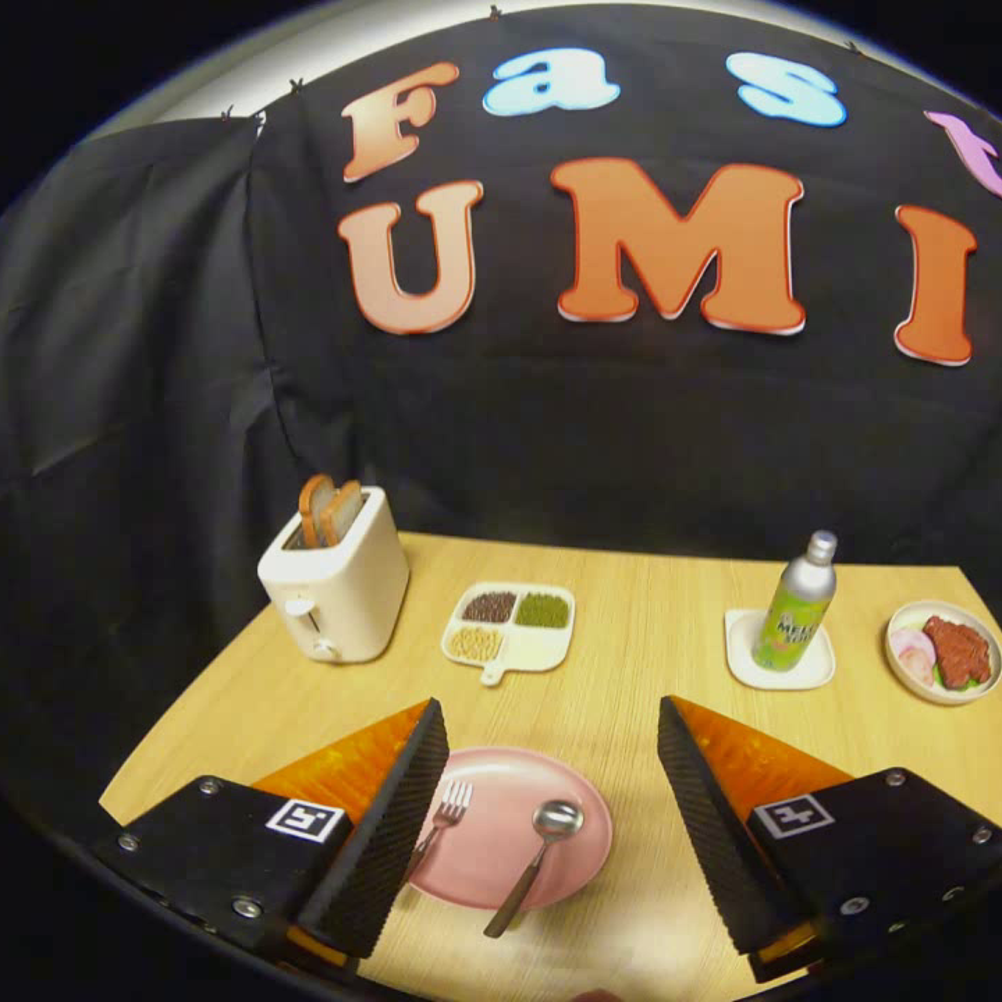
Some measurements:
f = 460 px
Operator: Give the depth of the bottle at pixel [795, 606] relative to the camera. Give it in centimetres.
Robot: That's 39.8 centimetres.
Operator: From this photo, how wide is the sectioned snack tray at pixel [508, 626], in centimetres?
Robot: 15.9 centimetres
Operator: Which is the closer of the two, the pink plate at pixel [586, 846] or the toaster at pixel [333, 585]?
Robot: The pink plate is closest.
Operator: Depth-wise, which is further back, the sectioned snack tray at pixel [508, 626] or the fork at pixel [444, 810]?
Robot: That's the sectioned snack tray.
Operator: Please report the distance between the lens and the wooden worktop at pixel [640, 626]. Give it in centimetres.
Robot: The depth is 56.0 centimetres.
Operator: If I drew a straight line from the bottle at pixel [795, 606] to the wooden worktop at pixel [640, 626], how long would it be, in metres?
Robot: Around 0.214 metres, point to point.
